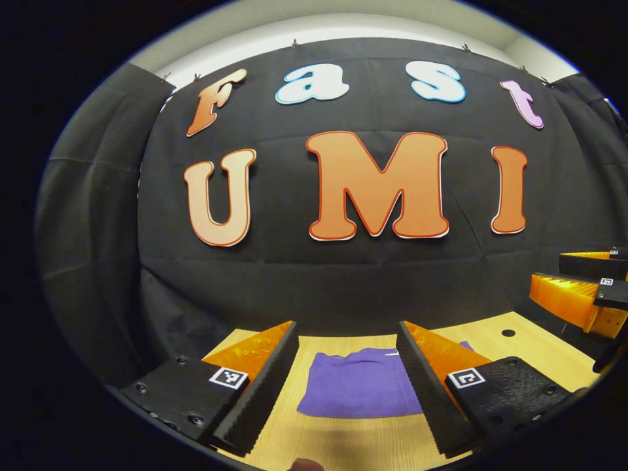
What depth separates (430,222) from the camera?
0.48 m

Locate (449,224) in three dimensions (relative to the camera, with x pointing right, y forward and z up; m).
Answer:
(0.361, 0.476, 0.035)

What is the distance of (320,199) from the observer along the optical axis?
1.743 feet

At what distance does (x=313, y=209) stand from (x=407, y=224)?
0.25 m

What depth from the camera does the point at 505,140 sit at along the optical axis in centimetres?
38.1

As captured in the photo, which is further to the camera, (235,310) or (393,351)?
(235,310)

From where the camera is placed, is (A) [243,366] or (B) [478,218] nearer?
(A) [243,366]

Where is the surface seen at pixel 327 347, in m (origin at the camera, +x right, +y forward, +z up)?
(0.030, 0.587, -0.407)

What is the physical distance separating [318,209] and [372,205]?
0.14 metres

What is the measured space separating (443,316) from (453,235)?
1.065 feet

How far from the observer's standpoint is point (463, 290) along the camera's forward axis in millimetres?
515

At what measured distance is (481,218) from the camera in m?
0.45

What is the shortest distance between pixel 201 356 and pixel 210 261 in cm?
47.4

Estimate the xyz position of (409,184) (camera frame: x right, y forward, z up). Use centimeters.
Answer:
(23.5, 46.9, 14.6)

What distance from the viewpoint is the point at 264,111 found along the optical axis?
542 mm

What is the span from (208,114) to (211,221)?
467 mm

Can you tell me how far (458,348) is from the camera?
8.1 cm

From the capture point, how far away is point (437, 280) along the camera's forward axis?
0.52m

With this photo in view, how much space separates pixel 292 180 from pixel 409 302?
1.747 feet

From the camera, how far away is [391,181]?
1.569 feet

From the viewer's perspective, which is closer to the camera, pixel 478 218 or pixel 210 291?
pixel 478 218

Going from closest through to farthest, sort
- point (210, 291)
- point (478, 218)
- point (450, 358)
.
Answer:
1. point (450, 358)
2. point (478, 218)
3. point (210, 291)

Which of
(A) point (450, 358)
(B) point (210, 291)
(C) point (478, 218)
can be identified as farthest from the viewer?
(B) point (210, 291)
